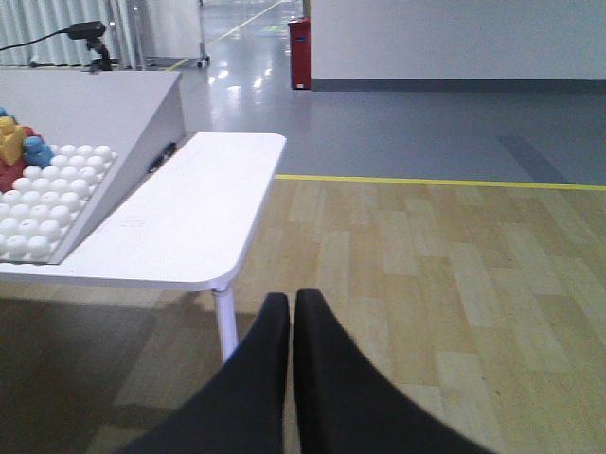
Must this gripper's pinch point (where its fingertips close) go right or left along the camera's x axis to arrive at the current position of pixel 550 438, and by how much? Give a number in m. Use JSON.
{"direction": "right", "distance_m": 0.615}

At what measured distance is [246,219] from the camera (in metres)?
0.749

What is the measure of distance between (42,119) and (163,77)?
26.4 centimetres

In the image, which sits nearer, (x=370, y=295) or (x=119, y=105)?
(x=119, y=105)

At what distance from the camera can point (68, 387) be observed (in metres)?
1.281

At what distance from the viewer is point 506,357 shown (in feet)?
4.462

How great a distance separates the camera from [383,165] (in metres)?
2.665

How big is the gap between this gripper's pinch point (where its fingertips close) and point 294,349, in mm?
16

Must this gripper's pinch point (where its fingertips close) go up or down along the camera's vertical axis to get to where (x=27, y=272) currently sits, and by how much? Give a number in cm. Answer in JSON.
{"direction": "down", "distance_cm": 5.9}

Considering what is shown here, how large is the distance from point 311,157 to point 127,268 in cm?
220.2

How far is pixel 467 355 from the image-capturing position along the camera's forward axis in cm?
137.1

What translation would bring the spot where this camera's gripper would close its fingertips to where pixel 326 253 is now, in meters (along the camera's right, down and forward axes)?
(0.119, 0.138, 1.529)

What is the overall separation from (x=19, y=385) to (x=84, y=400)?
0.209m

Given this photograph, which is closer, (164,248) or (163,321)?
(164,248)

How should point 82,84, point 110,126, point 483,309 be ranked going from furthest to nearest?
point 483,309 → point 82,84 → point 110,126

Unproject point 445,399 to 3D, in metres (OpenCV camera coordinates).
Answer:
(0.399, 0.504, 1.232)

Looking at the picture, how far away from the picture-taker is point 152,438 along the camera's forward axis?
65mm

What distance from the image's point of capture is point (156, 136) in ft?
3.117

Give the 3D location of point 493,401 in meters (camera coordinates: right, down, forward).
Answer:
(0.522, 0.507, 1.226)

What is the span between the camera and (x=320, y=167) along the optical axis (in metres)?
2.623

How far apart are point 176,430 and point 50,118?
0.997 m

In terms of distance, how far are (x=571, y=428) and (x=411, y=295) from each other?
0.589 metres

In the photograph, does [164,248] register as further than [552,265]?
No

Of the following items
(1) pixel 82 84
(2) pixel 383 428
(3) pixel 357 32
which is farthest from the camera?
(3) pixel 357 32

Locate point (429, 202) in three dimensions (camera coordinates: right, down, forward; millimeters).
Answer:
(645, -17, 2211)

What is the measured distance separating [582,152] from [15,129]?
2.961 metres

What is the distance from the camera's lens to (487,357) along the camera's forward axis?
1358mm
